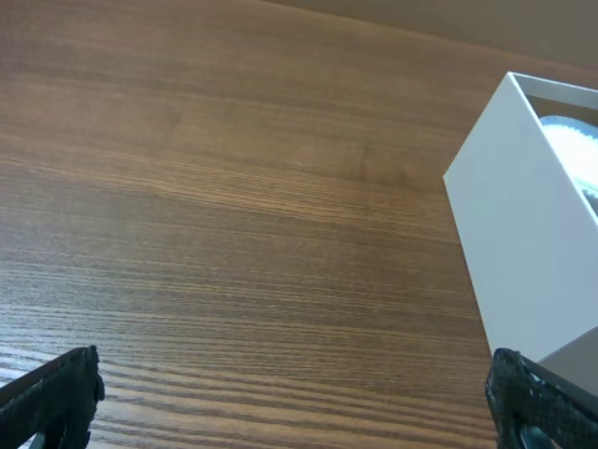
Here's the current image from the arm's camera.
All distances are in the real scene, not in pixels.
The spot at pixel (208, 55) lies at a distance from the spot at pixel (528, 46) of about forty-six centimetres.
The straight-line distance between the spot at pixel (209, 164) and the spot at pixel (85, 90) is fourteen centimetres.
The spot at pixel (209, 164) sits thirty-two centimetres from the camera.
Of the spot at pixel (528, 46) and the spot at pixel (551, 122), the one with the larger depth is the spot at pixel (528, 46).
